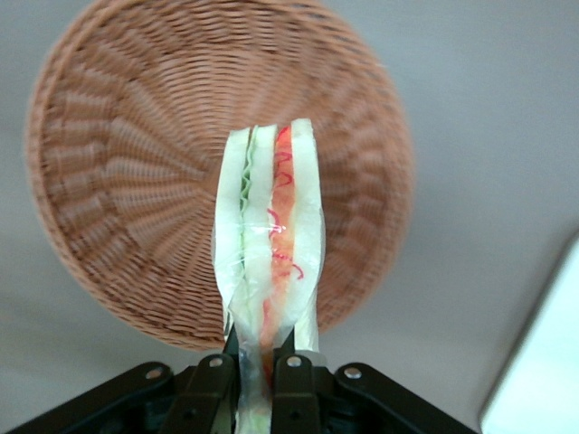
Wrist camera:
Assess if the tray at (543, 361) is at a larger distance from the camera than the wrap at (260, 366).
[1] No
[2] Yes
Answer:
2
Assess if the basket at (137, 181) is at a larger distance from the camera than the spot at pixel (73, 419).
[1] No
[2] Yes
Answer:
2
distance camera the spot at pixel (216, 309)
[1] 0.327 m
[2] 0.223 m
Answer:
1
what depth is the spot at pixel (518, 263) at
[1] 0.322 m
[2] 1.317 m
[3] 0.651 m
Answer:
1
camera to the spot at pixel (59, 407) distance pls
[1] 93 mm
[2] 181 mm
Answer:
1
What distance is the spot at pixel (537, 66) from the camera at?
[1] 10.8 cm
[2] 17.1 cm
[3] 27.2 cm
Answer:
3
